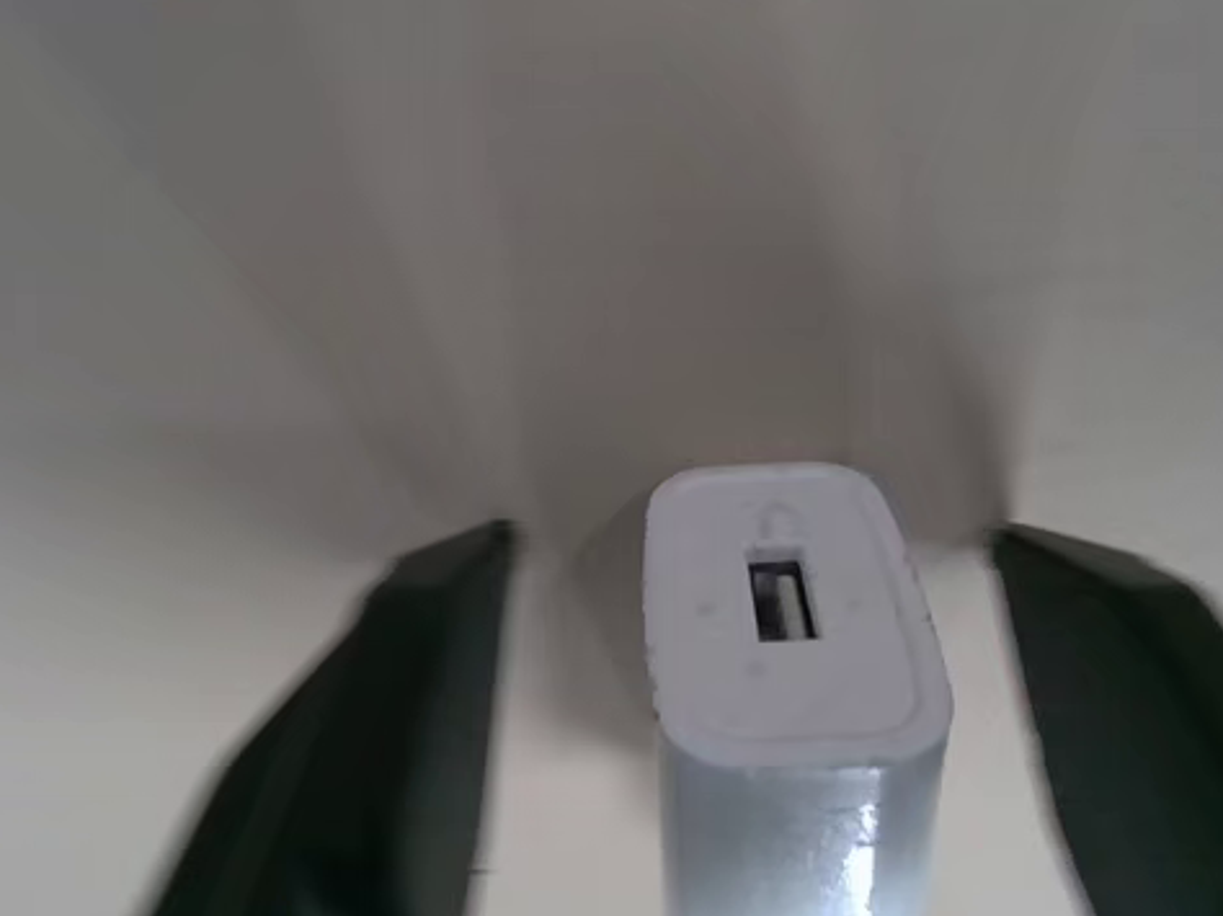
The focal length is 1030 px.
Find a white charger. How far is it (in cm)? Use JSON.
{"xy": [790, 736], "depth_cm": 8.1}
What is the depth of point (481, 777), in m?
0.10
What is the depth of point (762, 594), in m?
0.09
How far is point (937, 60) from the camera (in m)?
0.08
